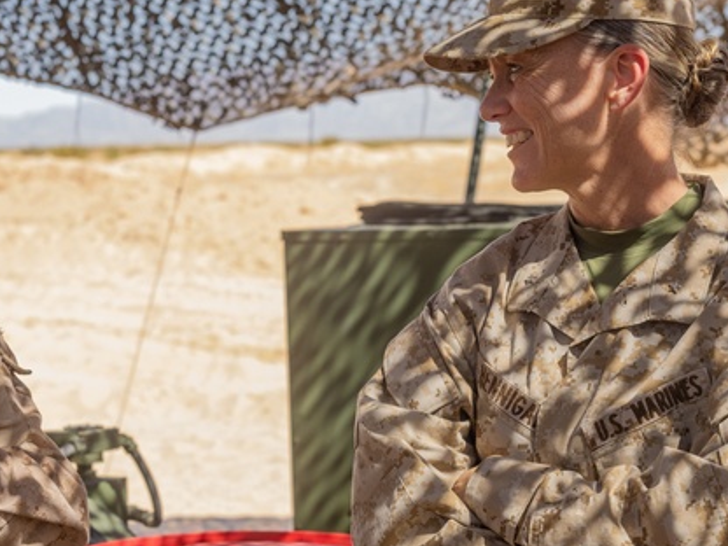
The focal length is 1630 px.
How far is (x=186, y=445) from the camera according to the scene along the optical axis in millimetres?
15119

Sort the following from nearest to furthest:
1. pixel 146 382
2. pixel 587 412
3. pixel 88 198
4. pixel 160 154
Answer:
pixel 587 412 → pixel 146 382 → pixel 88 198 → pixel 160 154

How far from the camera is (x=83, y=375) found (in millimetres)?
18607

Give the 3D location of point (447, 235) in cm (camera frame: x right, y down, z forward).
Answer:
(25, -11, 501)

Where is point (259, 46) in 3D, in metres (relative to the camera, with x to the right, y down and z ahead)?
(-0.37, -0.79, 5.78)

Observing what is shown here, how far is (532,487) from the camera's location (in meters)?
1.89

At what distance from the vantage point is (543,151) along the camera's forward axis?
1.99 m

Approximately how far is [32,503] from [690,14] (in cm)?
99

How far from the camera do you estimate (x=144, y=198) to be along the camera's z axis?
108ft

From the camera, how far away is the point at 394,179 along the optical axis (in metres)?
39.9

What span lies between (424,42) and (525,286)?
4044 mm

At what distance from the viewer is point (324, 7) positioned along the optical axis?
18.9 feet

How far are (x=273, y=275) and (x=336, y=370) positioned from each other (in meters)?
22.7

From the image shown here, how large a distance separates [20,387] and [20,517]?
0.82ft

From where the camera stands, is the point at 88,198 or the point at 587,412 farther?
the point at 88,198

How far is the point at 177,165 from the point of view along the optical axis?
37627mm

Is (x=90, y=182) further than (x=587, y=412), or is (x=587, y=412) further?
(x=90, y=182)

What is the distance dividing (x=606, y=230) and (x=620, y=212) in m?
0.03

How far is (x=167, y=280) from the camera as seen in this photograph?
88.1ft

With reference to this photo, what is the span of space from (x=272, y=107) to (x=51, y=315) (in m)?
17.3

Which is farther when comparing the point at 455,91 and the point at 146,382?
the point at 146,382

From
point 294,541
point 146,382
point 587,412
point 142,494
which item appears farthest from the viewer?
point 146,382

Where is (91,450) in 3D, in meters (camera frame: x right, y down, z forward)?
(-0.77, 0.50, 4.57)
